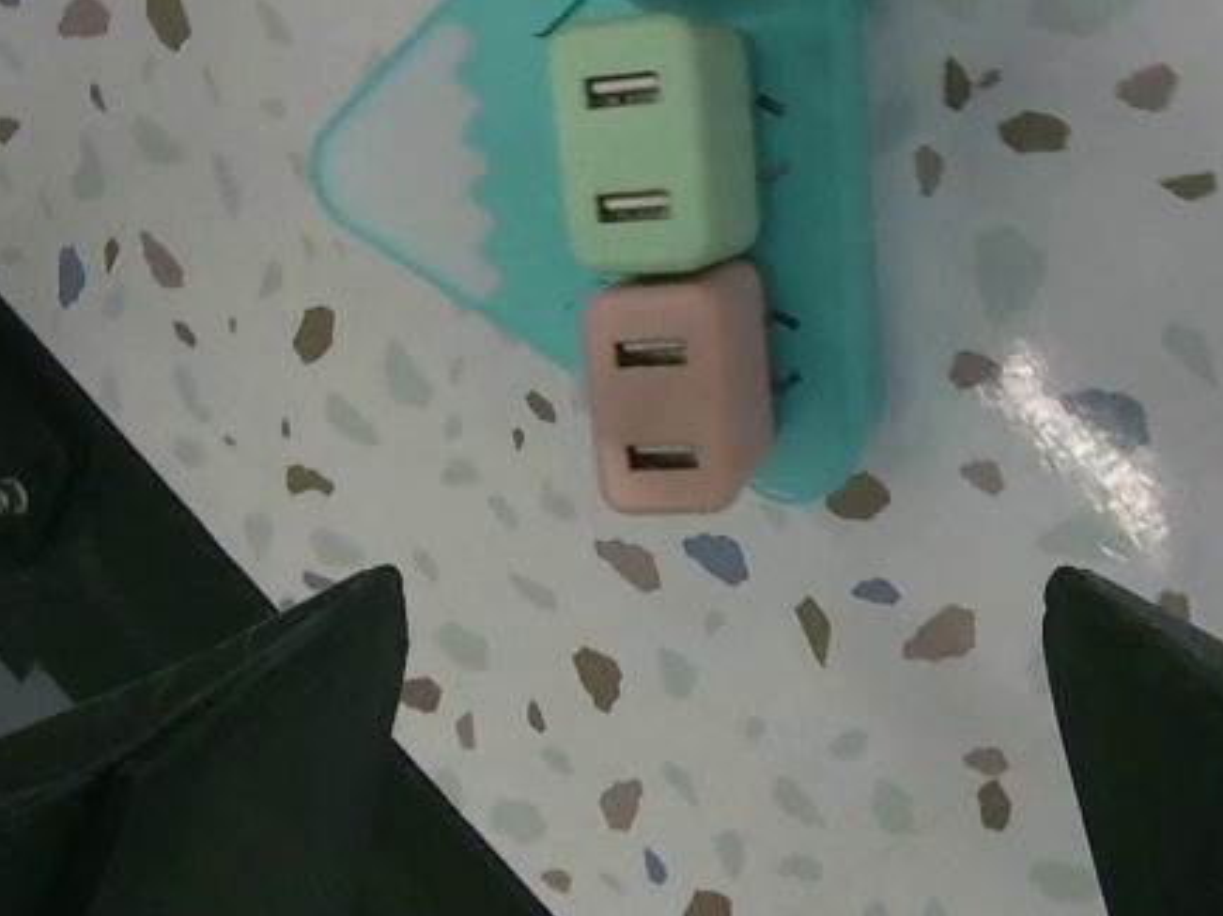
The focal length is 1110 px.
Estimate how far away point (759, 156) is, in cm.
21.4
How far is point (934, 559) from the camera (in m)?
0.26
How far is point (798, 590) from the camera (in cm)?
27.7
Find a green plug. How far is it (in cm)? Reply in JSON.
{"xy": [649, 91], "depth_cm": 17.4}
